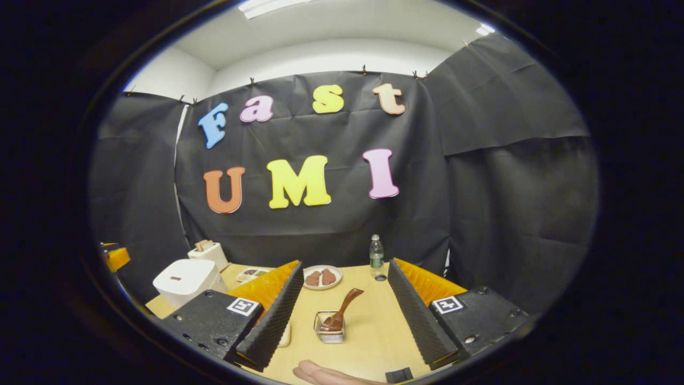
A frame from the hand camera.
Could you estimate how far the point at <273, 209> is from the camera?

89.3 cm

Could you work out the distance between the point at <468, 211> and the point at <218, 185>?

145.9 cm

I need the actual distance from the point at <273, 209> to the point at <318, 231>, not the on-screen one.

28.4 cm

